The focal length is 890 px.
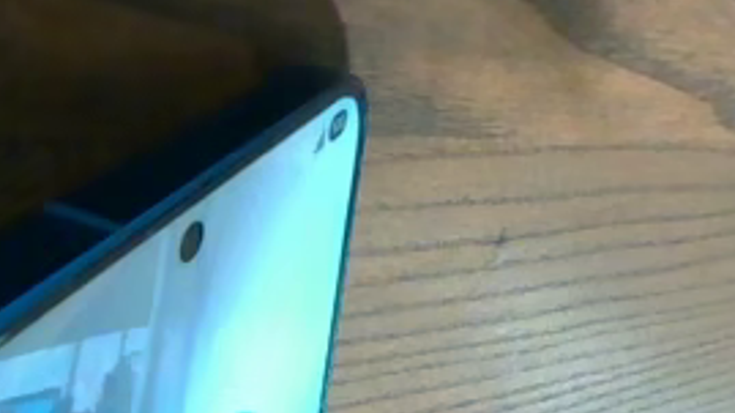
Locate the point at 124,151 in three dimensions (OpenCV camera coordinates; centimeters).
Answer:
(-2.5, -0.6, 9.3)

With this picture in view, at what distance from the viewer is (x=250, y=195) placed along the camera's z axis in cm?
8.9

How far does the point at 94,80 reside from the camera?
0.289 ft

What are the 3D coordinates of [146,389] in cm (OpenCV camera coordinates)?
(-1.9, 1.6, 8.0)

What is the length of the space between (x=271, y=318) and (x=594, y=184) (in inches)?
2.69

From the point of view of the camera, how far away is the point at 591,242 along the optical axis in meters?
0.151

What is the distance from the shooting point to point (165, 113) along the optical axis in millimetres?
94

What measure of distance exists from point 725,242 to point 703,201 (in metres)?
0.017

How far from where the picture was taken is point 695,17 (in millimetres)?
139

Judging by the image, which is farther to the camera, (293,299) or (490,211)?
(490,211)

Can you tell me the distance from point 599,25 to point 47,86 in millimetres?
78

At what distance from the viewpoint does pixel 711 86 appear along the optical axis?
15.1cm

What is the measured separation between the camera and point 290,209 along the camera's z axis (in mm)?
96

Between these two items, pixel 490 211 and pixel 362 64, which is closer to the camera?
pixel 362 64

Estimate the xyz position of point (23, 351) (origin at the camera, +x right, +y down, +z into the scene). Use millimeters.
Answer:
(-25, 10, 67)

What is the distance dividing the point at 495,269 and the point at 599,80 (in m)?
0.033

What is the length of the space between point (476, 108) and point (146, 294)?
59mm

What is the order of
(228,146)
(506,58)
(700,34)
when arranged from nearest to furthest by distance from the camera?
(228,146)
(506,58)
(700,34)

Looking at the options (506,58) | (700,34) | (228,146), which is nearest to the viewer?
(228,146)

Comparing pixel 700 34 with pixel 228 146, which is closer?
pixel 228 146

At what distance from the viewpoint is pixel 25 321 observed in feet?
0.220

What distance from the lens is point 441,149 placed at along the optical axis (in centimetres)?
12.0
